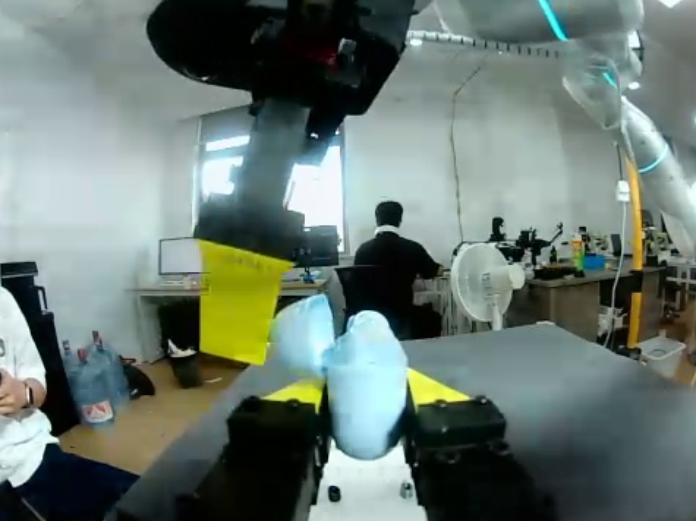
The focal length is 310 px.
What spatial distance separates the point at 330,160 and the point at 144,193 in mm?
1882

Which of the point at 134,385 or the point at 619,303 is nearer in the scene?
the point at 619,303

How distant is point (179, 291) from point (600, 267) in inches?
122.05

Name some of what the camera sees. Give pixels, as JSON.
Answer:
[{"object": "light blue earbud case", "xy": [365, 369]}, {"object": "case lid", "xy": [304, 331]}]

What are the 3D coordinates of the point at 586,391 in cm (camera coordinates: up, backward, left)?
(-18.3, -29.9, -32.2)

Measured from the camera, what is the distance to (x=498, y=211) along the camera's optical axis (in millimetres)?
2616

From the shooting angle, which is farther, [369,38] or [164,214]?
[164,214]

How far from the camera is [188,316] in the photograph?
2.683 m

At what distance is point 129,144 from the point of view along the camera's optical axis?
7.110 feet

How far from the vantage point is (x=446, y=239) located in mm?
2769

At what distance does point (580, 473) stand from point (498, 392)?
19.9 centimetres

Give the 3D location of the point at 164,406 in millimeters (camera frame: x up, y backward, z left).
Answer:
(-952, -1597, 1212)

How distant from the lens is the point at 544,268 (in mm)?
1552

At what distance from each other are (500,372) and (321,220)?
8.734 feet

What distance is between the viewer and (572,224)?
245.9 centimetres

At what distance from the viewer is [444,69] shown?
248.0 cm

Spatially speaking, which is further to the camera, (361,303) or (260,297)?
(361,303)

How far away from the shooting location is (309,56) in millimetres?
77
